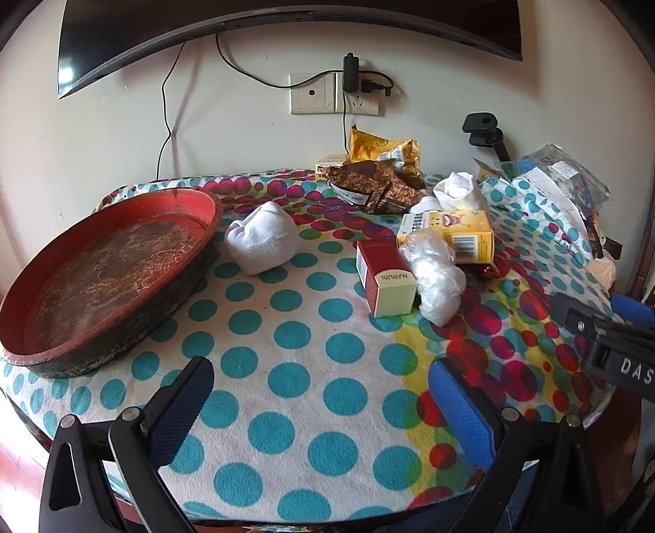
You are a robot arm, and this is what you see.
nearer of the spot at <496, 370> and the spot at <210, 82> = The spot at <496, 370>.
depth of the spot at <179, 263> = 6.5 in.
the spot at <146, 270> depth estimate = 8.9 in.
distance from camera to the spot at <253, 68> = 14.8 in.
